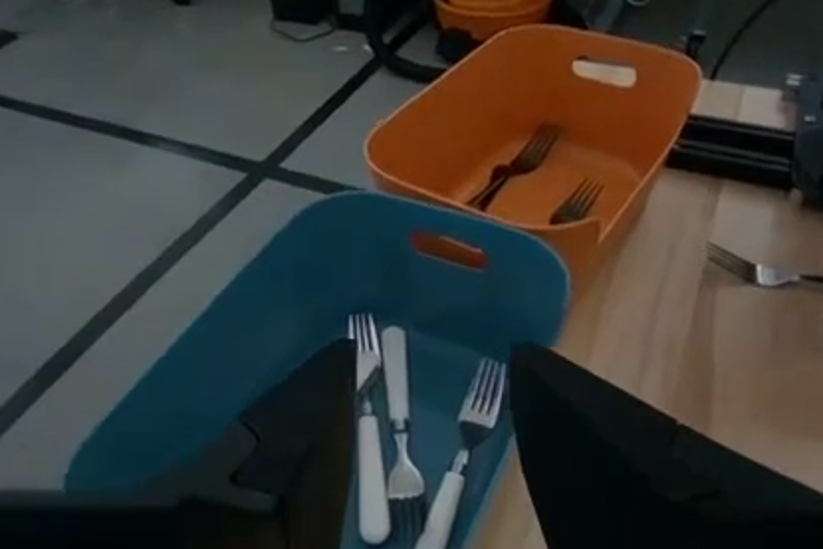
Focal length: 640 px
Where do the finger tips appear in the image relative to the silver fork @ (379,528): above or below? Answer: above
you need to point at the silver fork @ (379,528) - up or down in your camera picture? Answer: down
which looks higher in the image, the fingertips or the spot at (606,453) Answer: the fingertips
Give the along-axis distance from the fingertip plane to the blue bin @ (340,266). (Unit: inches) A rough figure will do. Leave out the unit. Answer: 13
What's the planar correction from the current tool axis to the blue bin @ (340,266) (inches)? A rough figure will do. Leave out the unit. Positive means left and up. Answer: (2, -4)
